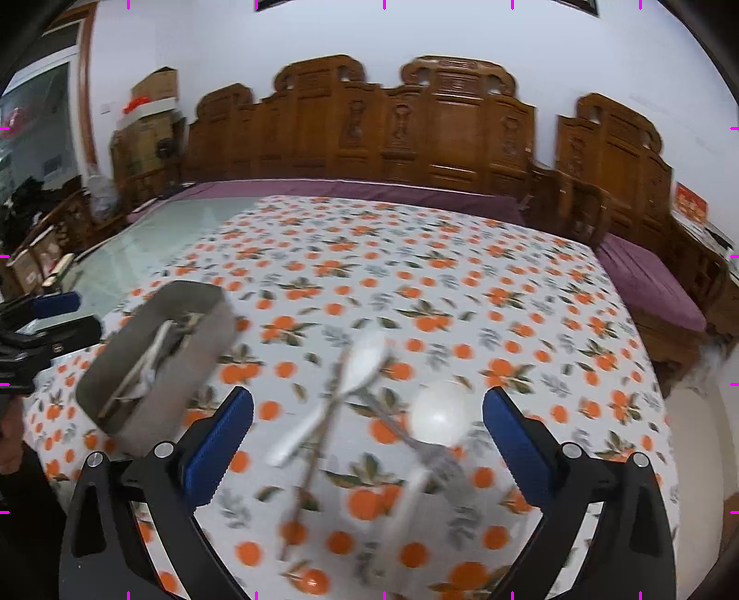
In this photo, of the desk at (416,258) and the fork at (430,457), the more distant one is the desk.
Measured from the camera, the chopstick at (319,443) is 21.4 centimeters away.
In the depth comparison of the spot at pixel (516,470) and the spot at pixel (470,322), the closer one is the spot at pixel (516,470).
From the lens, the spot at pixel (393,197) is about 100.4 centimeters away.
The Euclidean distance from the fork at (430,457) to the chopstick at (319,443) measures 9.1 centimeters.
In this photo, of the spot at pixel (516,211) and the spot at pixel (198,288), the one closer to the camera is the spot at pixel (198,288).
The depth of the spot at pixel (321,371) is 27.2 centimeters.
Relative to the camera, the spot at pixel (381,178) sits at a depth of 119.2 centimeters.
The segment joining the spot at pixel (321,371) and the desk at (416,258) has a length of 24.8 centimeters.
